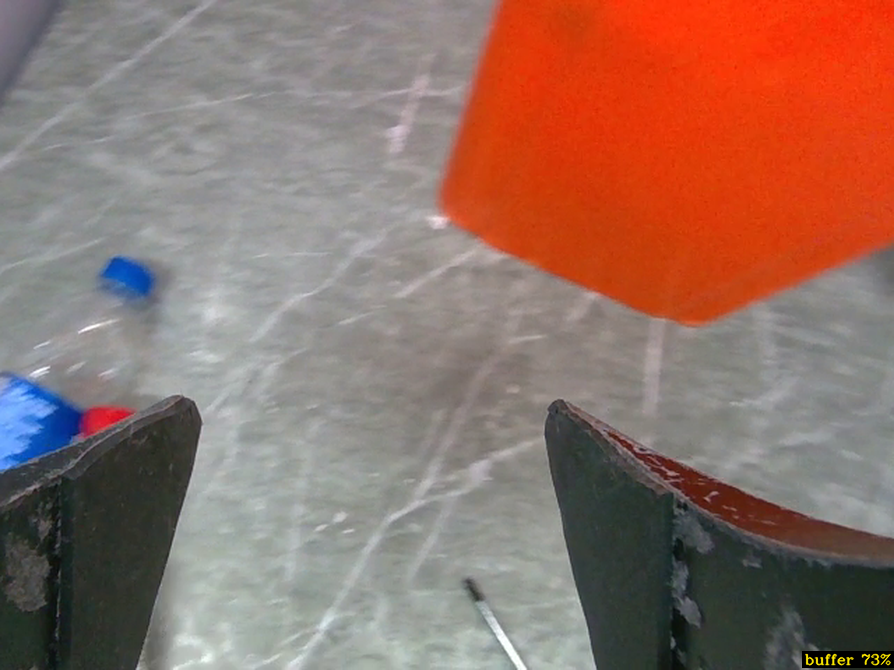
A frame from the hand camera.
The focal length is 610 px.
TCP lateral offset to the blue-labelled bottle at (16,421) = left 19.1 cm
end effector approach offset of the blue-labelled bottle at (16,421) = 8.0 cm
